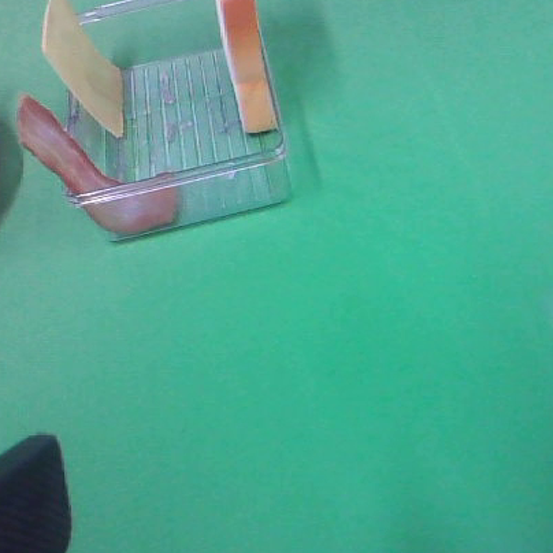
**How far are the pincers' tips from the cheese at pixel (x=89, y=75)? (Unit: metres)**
0.424

